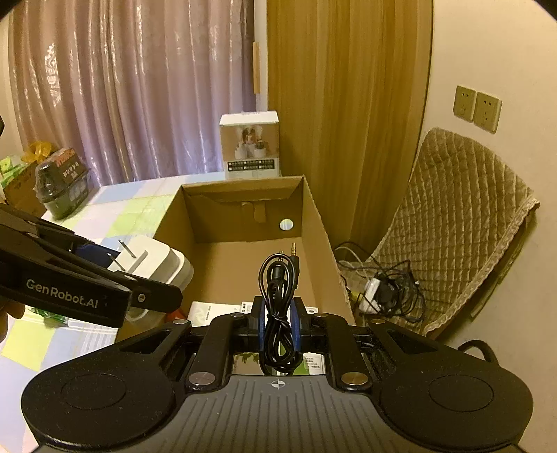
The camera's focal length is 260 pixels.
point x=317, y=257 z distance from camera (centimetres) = 35.3
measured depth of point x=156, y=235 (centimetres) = 31.3
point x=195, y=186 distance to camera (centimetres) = 41.8
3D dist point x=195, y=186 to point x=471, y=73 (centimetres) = 73.6
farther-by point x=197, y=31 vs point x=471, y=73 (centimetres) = 63.3
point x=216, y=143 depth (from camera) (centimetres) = 152.6
